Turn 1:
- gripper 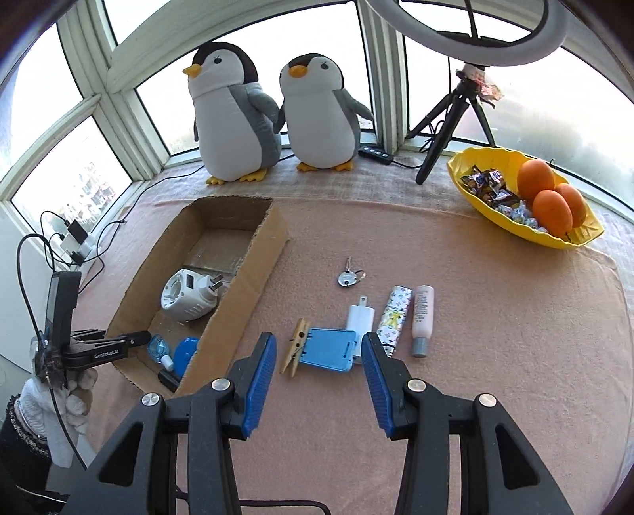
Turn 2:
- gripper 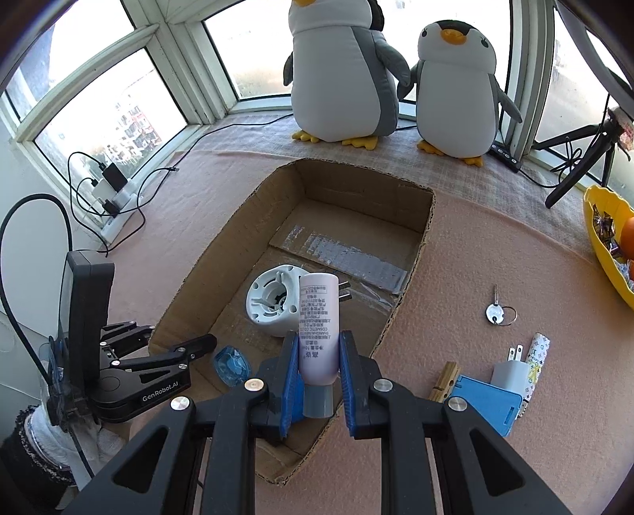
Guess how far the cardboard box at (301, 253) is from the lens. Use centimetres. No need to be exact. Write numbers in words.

twenty-six centimetres

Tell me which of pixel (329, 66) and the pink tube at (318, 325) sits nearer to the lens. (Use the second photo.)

the pink tube at (318, 325)

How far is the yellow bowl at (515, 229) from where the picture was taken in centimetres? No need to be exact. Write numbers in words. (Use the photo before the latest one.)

twenty-three centimetres

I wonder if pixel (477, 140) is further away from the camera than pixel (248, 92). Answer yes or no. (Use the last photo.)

no

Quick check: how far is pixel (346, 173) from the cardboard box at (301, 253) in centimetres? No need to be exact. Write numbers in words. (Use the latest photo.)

ten centimetres

